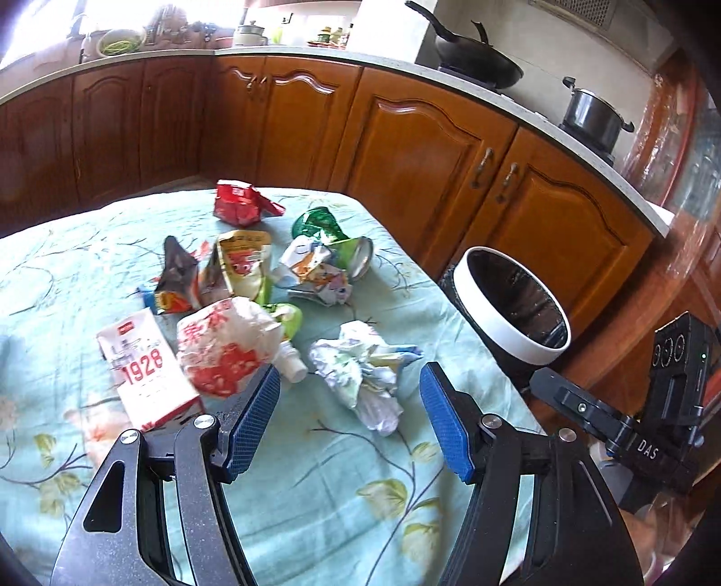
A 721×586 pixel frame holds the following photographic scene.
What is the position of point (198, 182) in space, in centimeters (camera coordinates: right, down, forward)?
(-80.2, -61.7, 126.2)

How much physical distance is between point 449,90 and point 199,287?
688mm

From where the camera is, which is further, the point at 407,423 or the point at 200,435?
the point at 407,423

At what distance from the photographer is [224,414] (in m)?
0.08

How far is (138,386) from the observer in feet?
0.41

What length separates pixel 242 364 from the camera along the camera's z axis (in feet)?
0.47

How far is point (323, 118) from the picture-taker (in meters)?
0.74

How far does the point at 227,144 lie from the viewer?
1.05 meters

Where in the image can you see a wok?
[478, 68]

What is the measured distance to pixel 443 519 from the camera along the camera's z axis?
0.13 metres

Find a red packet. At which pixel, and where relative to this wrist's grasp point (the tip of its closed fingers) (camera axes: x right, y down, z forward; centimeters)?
(239,205), offset (-11.5, -13.2, 14.2)

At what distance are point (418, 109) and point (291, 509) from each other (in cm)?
78.6

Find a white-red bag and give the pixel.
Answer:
(225,347)

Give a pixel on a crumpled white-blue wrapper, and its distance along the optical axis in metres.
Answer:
(361, 365), 0.170 metres

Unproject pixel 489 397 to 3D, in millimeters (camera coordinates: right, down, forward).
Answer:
(130, 93, 219)

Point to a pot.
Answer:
(590,117)

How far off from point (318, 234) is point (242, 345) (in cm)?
15.1

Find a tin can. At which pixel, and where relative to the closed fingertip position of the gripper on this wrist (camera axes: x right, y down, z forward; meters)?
[361,257], offset (0.014, -0.073, 0.143)

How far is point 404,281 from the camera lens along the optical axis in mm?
311

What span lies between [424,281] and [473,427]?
0.26m

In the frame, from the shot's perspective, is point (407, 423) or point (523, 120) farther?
point (523, 120)

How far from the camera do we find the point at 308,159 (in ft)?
2.80

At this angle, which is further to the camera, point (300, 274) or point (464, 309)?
point (464, 309)
